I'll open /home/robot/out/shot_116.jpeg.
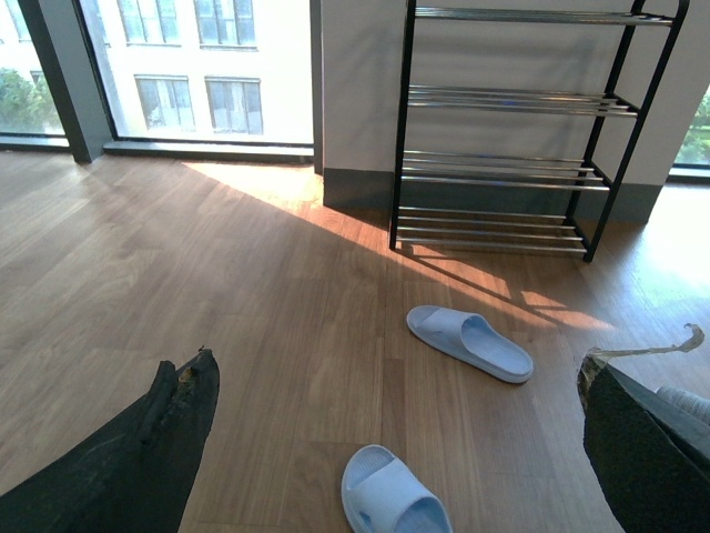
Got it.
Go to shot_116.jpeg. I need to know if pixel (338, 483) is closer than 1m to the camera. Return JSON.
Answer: {"result": true}
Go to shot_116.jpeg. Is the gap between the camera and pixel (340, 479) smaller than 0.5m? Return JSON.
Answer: {"result": false}
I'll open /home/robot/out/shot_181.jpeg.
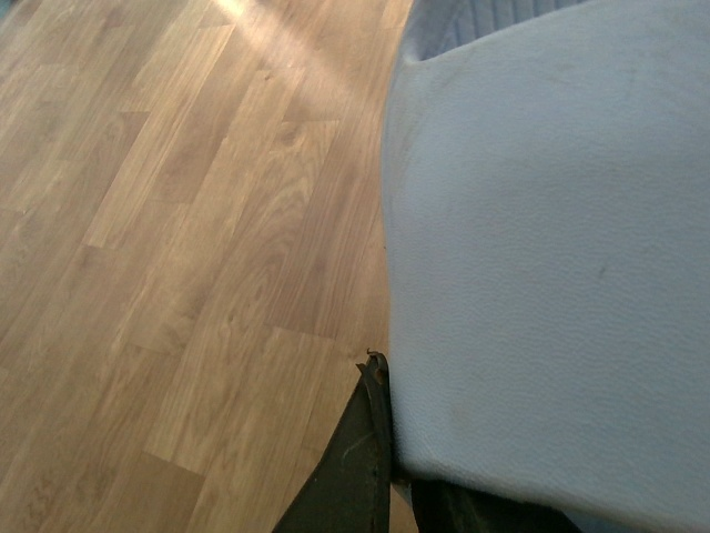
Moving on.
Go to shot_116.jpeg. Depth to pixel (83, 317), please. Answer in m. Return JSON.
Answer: {"result_m": 0.890}
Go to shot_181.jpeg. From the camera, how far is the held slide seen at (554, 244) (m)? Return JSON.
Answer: {"result_m": 0.062}
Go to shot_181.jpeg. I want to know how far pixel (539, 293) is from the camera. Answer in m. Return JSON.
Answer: {"result_m": 0.062}
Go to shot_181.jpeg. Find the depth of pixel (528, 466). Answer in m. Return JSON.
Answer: {"result_m": 0.061}
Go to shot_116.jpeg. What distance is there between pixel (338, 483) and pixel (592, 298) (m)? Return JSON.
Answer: {"result_m": 0.687}
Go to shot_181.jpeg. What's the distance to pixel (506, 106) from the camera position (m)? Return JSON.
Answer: {"result_m": 0.071}
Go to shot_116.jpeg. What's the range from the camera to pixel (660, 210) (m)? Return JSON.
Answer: {"result_m": 1.349}
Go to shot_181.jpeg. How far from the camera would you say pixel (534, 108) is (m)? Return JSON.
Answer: {"result_m": 0.068}
